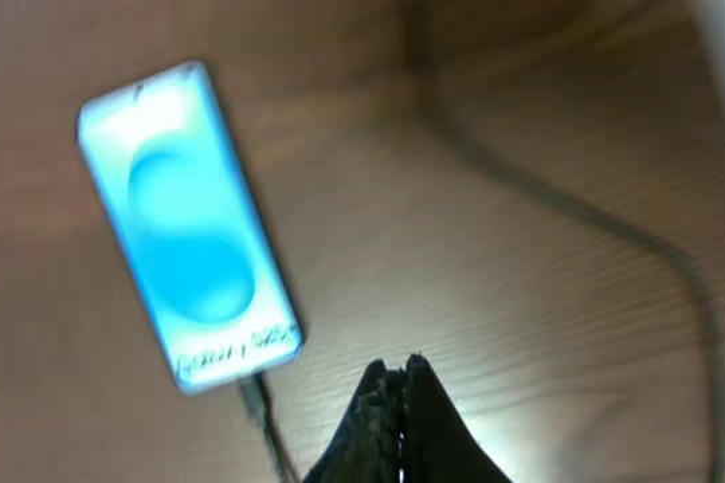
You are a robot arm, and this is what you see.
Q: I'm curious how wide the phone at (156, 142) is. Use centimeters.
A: 7.6 centimeters
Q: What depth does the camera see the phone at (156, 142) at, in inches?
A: 8.7 inches
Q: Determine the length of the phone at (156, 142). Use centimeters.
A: 16.5 centimeters
